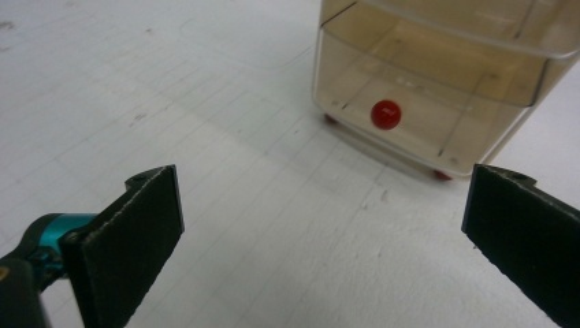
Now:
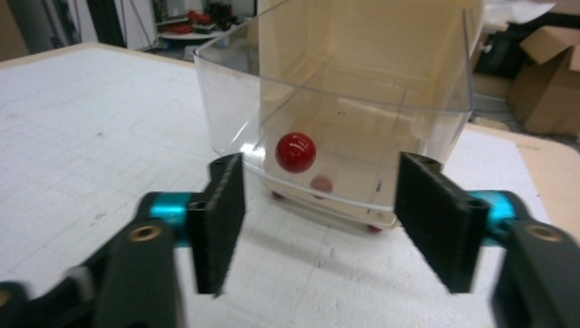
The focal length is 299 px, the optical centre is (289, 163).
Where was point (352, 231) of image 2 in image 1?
[413, 175]
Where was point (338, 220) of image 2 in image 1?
[399, 159]
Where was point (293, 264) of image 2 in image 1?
[336, 200]
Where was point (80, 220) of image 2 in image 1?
[120, 119]
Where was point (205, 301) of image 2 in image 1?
[233, 223]
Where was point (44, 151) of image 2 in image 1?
[95, 43]
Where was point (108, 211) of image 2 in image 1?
[148, 113]
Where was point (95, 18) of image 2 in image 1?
out of view
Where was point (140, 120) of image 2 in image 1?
[191, 19]
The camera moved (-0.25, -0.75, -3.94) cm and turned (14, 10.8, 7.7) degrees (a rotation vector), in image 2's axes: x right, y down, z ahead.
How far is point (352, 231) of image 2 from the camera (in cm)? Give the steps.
In image 1: (413, 175)
Lens distortion: small
Without the rotation = (413, 175) rotated by (-14, -10.8, -7.7) degrees = (359, 235)
Shift in x = 359 - 352 = 7 px, too small to triangulate
Depth by eye ~ 25.7 cm
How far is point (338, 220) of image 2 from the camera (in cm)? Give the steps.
In image 1: (399, 159)
Lens distortion: small
Without the rotation = (399, 159) rotated by (-14, -10.8, -7.7) degrees = (343, 221)
Shift in x = 343 - 338 = 5 px, too small to triangulate
Depth by eye ~ 26.6 cm
